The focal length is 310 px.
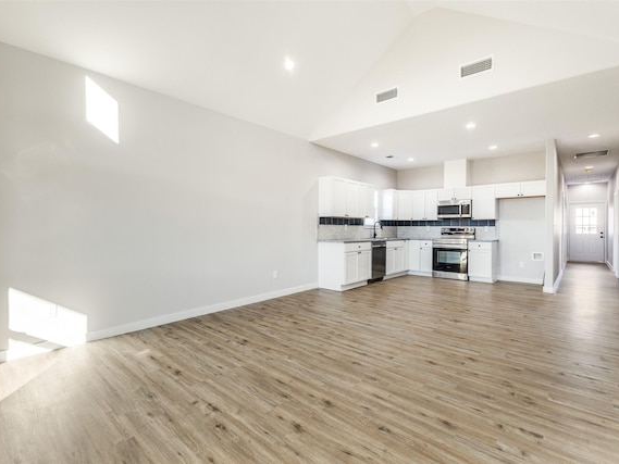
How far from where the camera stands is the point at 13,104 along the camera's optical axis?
2.92m

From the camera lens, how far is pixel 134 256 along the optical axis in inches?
144

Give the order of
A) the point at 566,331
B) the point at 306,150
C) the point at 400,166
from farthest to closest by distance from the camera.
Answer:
the point at 400,166, the point at 306,150, the point at 566,331

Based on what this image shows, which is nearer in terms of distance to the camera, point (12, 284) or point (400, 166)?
point (12, 284)

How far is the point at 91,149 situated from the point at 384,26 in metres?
3.81

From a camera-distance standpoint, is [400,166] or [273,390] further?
[400,166]

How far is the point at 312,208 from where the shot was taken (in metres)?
5.95

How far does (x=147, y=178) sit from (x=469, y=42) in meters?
4.23

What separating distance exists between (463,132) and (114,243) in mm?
5268

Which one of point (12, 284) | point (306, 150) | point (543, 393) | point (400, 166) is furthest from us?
point (400, 166)

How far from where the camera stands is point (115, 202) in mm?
3521

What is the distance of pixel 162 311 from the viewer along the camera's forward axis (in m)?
3.93

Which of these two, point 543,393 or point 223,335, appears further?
point 223,335

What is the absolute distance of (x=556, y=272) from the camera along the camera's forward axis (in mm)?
6475

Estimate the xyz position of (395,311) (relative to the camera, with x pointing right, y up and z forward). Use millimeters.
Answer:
(1210, -1112, 4347)

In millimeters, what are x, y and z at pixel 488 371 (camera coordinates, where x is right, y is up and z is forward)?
(1478, -1144, 2529)

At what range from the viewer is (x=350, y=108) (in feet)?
16.6

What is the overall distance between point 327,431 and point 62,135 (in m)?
3.59

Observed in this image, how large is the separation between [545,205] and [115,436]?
280 inches

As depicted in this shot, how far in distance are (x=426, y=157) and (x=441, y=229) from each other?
6.08 ft

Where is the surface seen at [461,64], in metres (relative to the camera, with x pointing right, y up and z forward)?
(1.92, 2.11, 3.88)

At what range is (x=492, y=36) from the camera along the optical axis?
11.8 ft

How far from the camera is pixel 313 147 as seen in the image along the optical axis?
19.6ft
